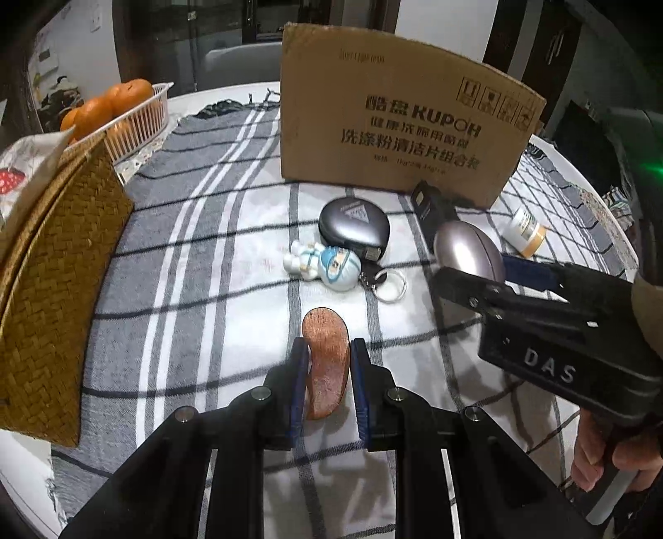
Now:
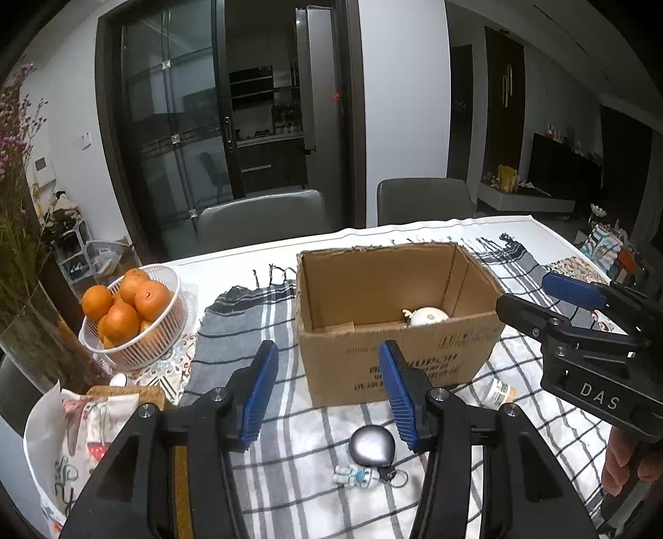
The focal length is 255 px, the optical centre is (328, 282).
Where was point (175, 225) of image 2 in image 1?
hidden
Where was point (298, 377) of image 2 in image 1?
[271, 157]
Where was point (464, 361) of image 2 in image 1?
[487, 151]
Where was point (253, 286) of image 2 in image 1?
[245, 102]
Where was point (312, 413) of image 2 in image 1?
[278, 187]
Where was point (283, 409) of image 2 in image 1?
[241, 183]
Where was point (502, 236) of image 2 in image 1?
hidden
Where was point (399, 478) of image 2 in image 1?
[390, 289]
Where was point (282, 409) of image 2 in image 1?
[240, 183]
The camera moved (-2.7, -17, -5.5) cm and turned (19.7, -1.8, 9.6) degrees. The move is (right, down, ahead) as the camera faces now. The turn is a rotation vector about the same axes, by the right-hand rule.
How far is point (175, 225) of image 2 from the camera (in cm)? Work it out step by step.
In image 1: hidden, so can't triangulate
Depth by eye ≈ 144.7 cm
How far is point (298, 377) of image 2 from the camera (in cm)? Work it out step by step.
In image 1: (271, 157)
Lens distortion: too large to triangulate
Depth by eye ≈ 34.5 cm
